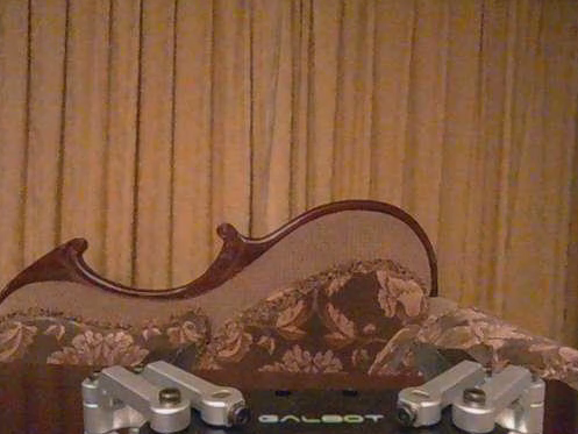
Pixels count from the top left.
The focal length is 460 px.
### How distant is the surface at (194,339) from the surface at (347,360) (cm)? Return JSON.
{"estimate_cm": 50}

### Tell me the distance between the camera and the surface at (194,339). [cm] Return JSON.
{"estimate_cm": 147}

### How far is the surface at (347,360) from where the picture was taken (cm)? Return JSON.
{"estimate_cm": 139}

